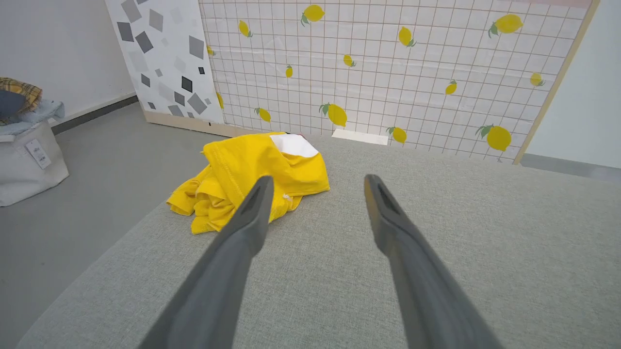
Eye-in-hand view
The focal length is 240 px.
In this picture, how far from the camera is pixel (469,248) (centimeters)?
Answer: around 24.8 cm
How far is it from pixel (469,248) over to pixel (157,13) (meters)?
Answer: around 1.315 m
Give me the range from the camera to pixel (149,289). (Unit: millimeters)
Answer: around 227 mm
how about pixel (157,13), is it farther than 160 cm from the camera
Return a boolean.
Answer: false
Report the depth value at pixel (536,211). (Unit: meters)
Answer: around 0.294 m
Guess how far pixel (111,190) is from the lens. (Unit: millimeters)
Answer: around 927 mm
